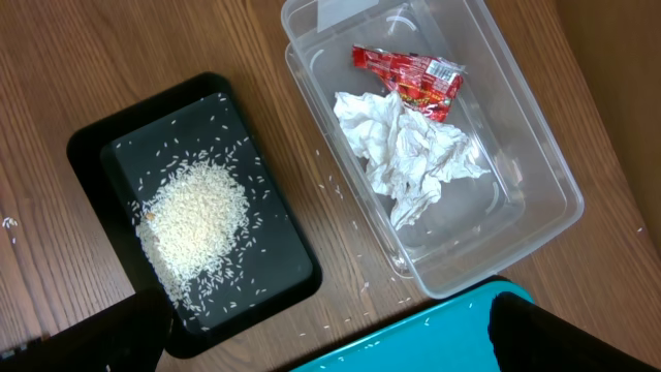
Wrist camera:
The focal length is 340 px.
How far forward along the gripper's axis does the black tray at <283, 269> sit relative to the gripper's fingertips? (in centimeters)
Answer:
24.8 cm.
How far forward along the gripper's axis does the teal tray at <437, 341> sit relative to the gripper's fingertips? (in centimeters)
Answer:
21.8 cm.
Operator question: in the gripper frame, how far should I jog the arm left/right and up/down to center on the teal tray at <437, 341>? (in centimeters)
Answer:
Right 13.1 cm, down 28.3 cm.
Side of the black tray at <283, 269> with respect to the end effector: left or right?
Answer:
Left.
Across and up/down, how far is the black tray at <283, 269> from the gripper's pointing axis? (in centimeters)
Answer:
Left 5.8 cm, down 19.3 cm.
